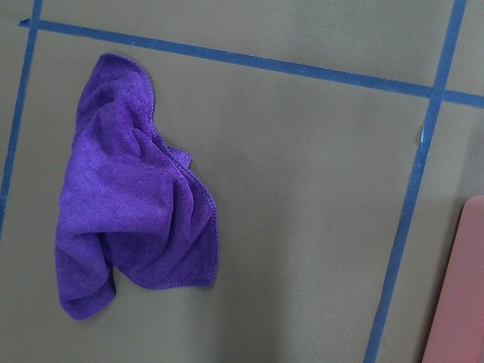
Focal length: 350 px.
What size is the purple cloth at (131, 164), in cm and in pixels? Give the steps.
Physical size ≈ 22.2 cm
Edge pixels: (125, 58), (138, 284)
Apparent size = √((138 − 125)² + (284 − 58)²) = 226 px
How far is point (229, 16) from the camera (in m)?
0.329
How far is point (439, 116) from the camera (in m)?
0.303
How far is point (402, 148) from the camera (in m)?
0.309
